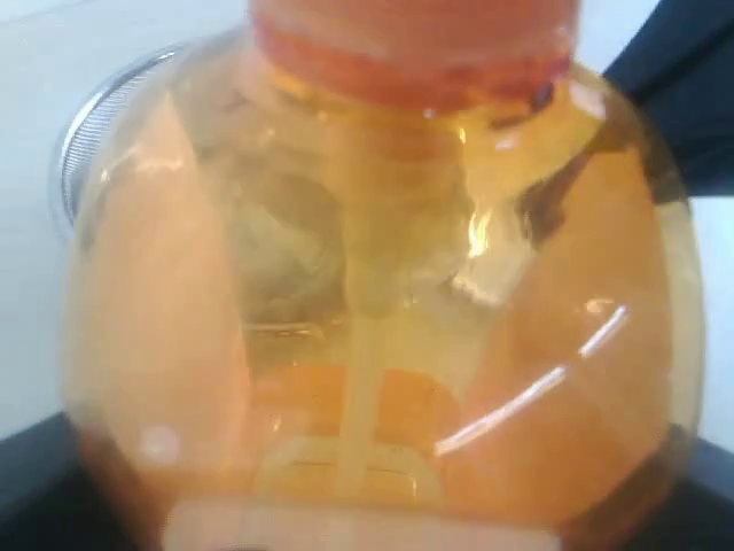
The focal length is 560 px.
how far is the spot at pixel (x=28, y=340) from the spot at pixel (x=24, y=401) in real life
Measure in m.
Roughly 0.034 m in a straight line.
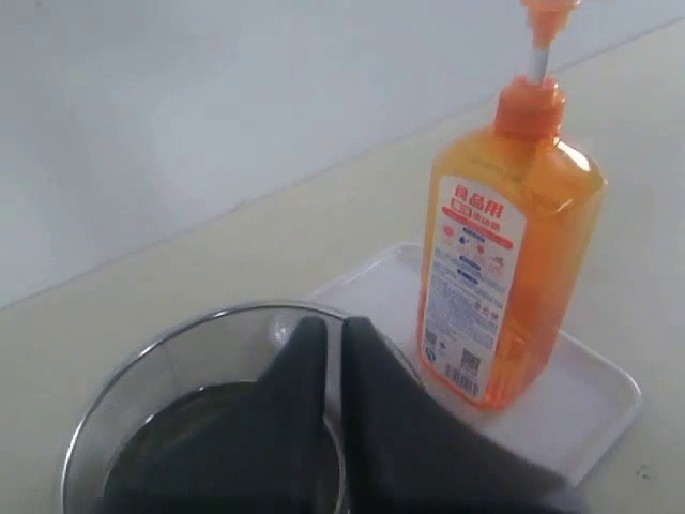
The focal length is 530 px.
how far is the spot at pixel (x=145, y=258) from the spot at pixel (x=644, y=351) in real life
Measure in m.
Roughly 0.482 m in a straight line.
